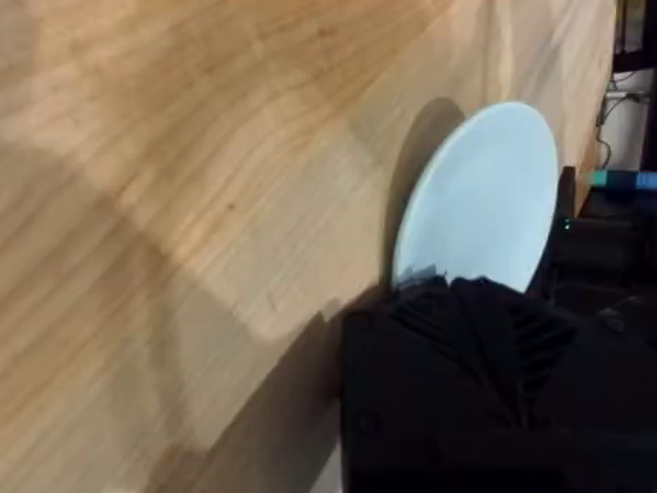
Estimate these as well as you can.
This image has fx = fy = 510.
distance from the surface at x=130, y=23 to the surface at x=396, y=338 is roughly 0.10m
Of the surface at x=298, y=379 and the surface at x=431, y=423, the shallower in depth is the surface at x=431, y=423.
The surface at x=130, y=23 and the surface at x=396, y=338 differ in depth, and the closer of them is the surface at x=130, y=23.
From where the picture was taken, the surface at x=519, y=195 is about 0.21m away.
The estimated depth of the surface at x=637, y=293 from the camera is 0.42m.
The surface at x=482, y=367 is at a depth of 0.15m.
